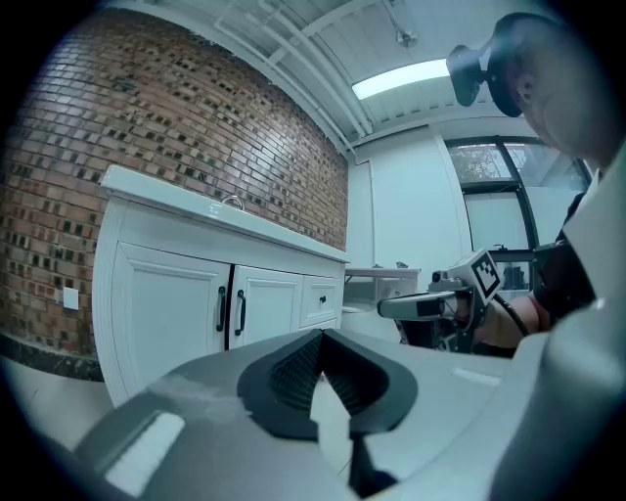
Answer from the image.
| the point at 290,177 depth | 49 in. |
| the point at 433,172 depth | 58 in. |
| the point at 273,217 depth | 42 in. |
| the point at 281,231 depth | 20 in. |
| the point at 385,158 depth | 76 in. |
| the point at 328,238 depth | 66 in. |
